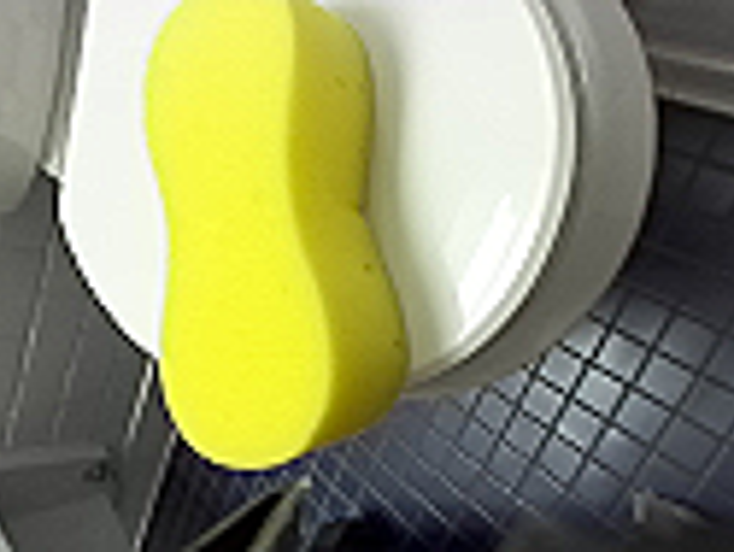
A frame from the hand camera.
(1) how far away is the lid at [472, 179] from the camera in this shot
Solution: 23.7 centimeters
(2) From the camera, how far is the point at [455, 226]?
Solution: 24.2 centimeters
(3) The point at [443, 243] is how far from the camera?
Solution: 24.6 centimeters
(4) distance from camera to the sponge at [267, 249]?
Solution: 23.2 centimeters
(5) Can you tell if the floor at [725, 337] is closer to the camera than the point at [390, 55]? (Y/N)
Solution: N
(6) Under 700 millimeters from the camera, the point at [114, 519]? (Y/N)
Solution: N
